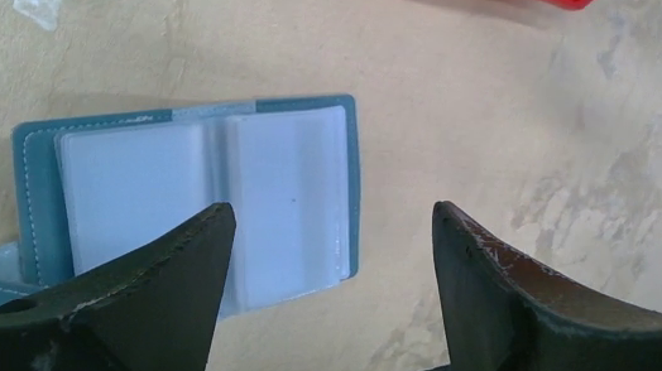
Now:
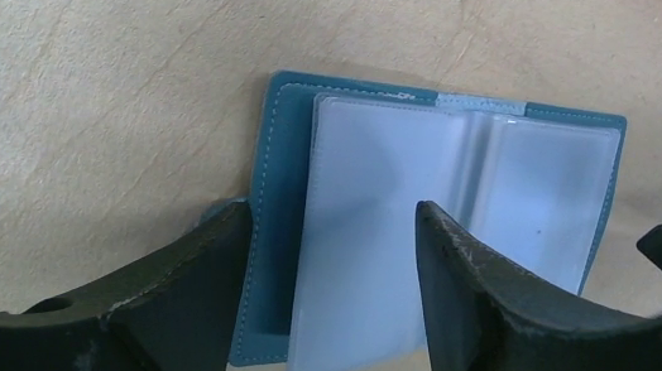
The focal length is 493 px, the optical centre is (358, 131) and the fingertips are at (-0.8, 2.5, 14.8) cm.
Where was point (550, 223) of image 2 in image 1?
[302, 191]
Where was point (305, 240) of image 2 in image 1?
[76, 263]
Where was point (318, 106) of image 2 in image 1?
[59, 145]
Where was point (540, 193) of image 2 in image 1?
[286, 170]
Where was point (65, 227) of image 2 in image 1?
out of view
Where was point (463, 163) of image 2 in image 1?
[210, 162]
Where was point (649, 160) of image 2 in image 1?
[386, 119]
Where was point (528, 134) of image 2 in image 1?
[260, 127]
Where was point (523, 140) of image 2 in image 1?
[257, 133]
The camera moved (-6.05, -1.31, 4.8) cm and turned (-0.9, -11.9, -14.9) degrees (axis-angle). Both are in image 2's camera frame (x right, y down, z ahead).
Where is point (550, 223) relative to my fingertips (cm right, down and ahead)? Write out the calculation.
Same point in image 1: (302, 191)
Lens distortion: small
With the camera's turn undone = (302, 191) rotated by (0.9, 11.9, 14.9) degrees = (391, 180)
Disparity in x = 391 - 550 = -159 px
Pixels from centre = 391 - 358 = 33 px
Depth = (focal length · move right - pixels from centre · move ahead) / disparity = (493 · (-6.05) - 33 · 4.8) / (-159) = (-2982.65 - 158.4) / (-159) = -3141.05 / (-159) = 19.8 cm
Right of the camera = (x - centre x) · depth / focal length = (550 - 358) · 19.8 / 493 = 7.7 cm
Down from the camera = (y - centre y) · depth / focal length = (223 - 131) · 19.8 / 493 = 3.7 cm
Offset = (right, down, depth) - fingertips = (7.7, 3.7, 19.8) - (-0.8, 2.5, 14.8) = (8.5, 1.2, 5.0) cm
Between the fingers? no
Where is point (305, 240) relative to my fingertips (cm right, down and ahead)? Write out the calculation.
Same point in image 1: (76, 263)
Lens distortion: small
With the camera's turn undone = (76, 263) rotated by (0.9, 11.9, 14.9) degrees = (178, 186)
Disparity in x = 178 - 305 = -127 px
Pixels from centre = 178 - 358 = -180 px
Depth = (focal length · move right - pixels from centre · move ahead) / disparity = (493 · (-6.05) - (-180) · 4.8) / (-127) = (-2982.65 - (-864)) / (-127) = -2118.65 / (-127) = 16.7 cm
Right of the camera = (x - centre x) · depth / focal length = (305 - 358) · 16.7 / 493 = -1.8 cm
Down from the camera = (y - centre y) · depth / focal length = (240 - 131) · 16.7 / 493 = 3.7 cm
Offset = (right, down, depth) - fingertips = (-1.8, 3.7, 16.7) - (-0.8, 2.5, 14.8) = (-1.0, 1.2, 1.9) cm
Between the fingers? no
